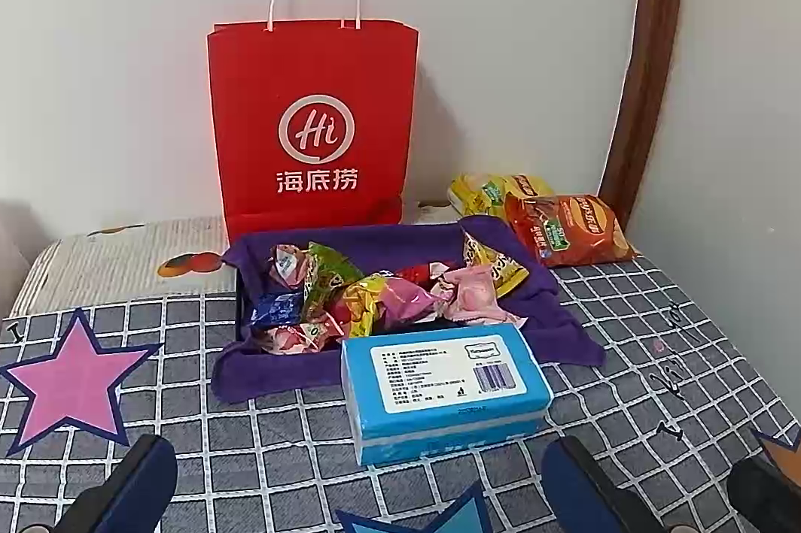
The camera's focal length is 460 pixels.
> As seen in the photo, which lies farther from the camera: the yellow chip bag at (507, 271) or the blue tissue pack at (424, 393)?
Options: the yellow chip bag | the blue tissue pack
the yellow chip bag
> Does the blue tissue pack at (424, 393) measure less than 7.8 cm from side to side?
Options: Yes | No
No
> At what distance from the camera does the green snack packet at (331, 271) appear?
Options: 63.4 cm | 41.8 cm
41.8 cm
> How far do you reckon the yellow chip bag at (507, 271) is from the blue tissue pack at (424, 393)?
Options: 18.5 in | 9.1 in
9.1 in
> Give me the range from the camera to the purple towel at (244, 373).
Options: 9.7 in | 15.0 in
15.0 in
